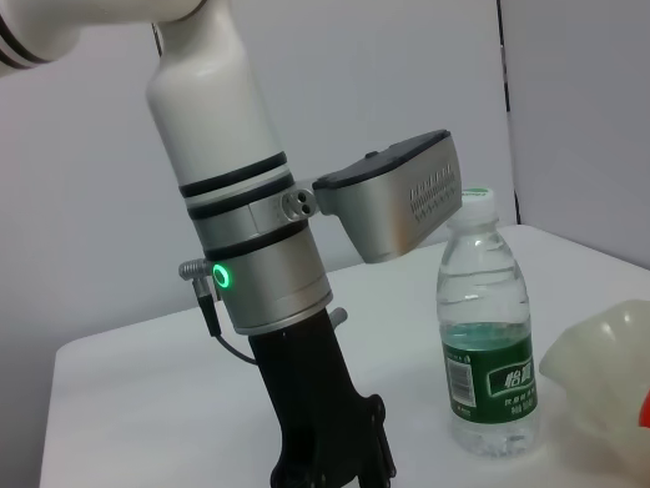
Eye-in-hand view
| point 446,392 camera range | 604 mm |
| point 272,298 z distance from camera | 380 mm |
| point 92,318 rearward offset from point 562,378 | 399 mm |
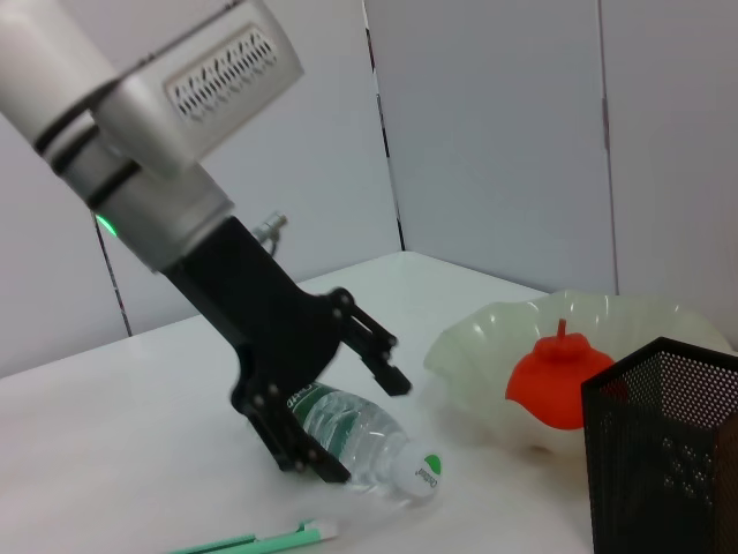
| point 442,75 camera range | 846 mm |
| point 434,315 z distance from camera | 788 mm |
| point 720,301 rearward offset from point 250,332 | 231 mm |
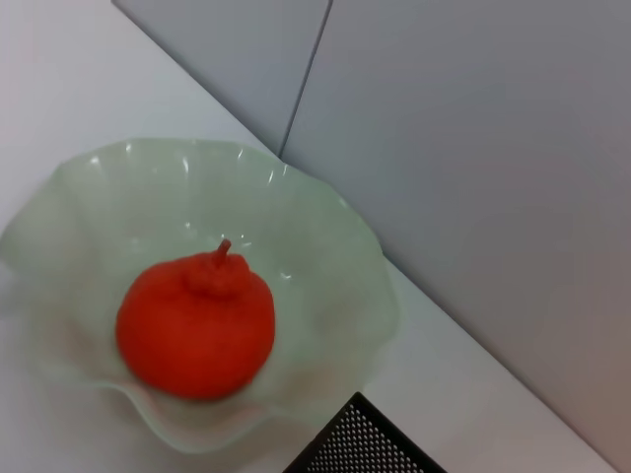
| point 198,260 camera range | 307 mm |
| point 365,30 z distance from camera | 423 mm |
